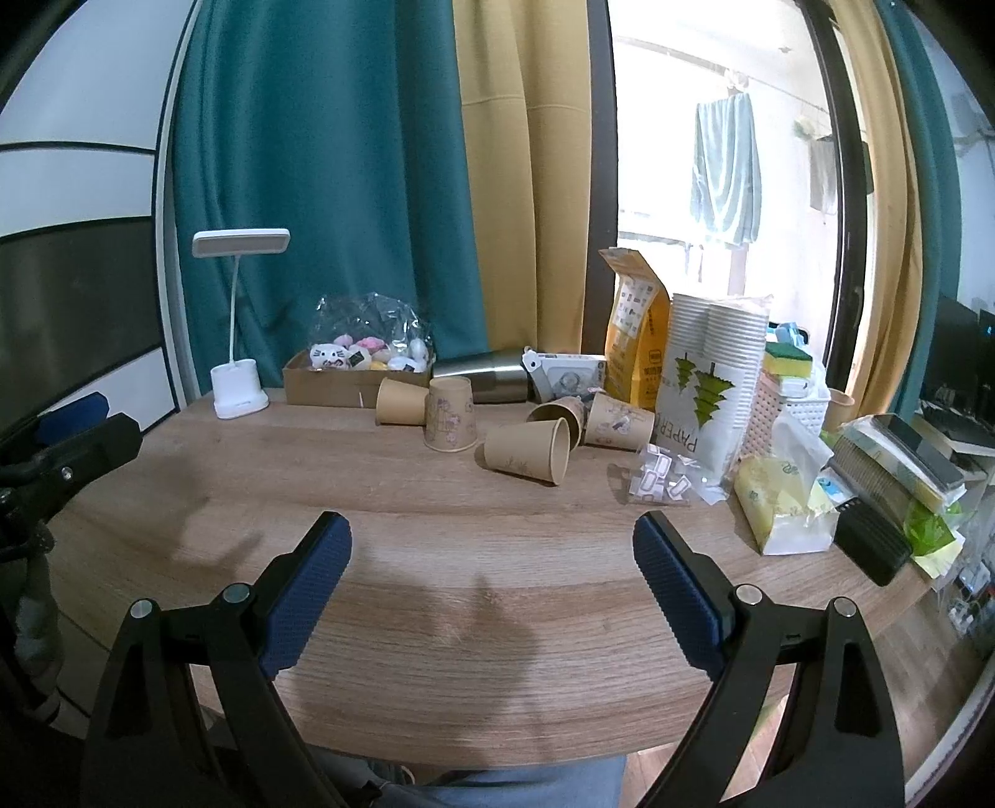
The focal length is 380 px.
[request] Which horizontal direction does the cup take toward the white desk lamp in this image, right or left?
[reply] left
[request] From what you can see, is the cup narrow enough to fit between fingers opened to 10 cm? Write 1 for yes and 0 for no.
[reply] 1
